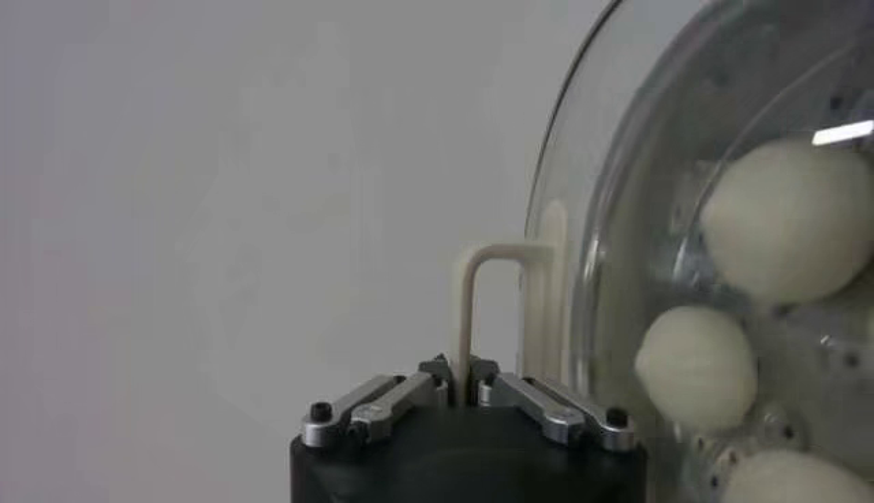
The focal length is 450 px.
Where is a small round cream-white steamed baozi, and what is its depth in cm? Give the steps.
Location: (791, 220)
Opposite edges: (786, 140), (786, 304)
Span in pixels = 304 − 140 = 164 px
True span ≈ 7.8 cm
Distance = focal length × true span ÷ span in pixels = 450 × 7.8 ÷ 164 = 21.4 cm
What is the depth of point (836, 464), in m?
0.198
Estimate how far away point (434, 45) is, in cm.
48.0
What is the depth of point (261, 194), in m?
0.495
